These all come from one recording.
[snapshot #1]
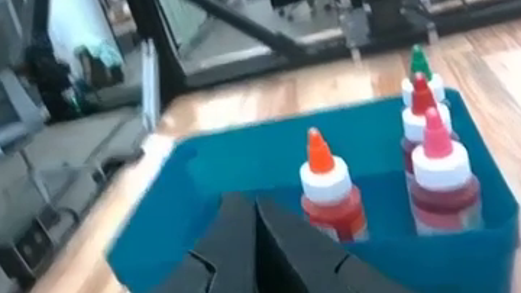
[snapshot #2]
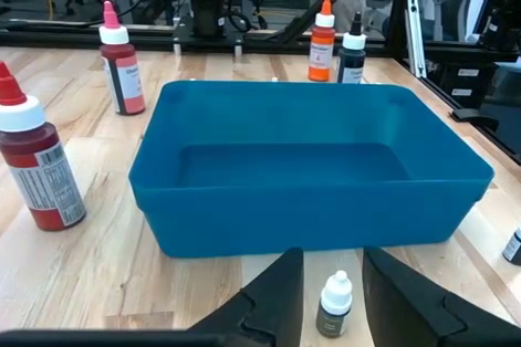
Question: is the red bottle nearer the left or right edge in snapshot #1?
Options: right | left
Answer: right

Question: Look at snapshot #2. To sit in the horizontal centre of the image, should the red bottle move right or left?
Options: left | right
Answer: right

